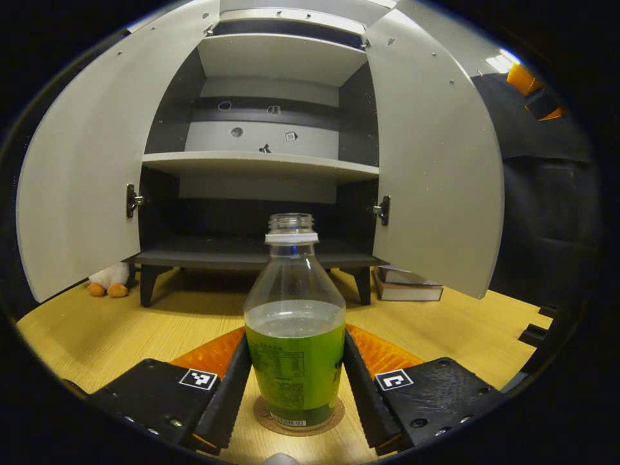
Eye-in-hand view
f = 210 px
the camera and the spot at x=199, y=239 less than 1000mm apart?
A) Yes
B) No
A) Yes
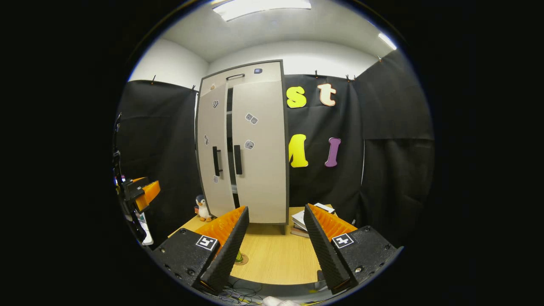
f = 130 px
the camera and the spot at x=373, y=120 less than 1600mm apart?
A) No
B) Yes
B) Yes
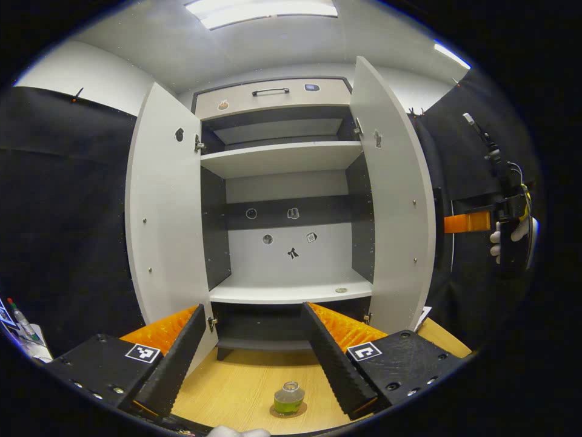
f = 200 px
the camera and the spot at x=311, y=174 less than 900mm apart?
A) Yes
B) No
A) Yes
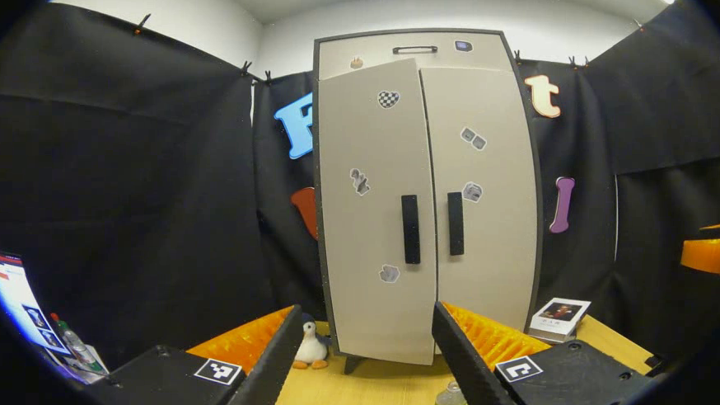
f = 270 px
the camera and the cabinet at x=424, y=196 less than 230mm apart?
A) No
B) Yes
A) No
